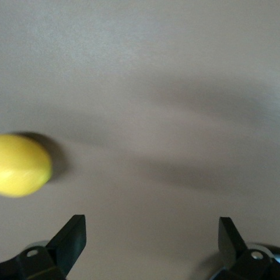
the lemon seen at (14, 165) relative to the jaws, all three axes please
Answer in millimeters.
Left 142 millimeters, up 34 millimeters and forward 63 millimeters

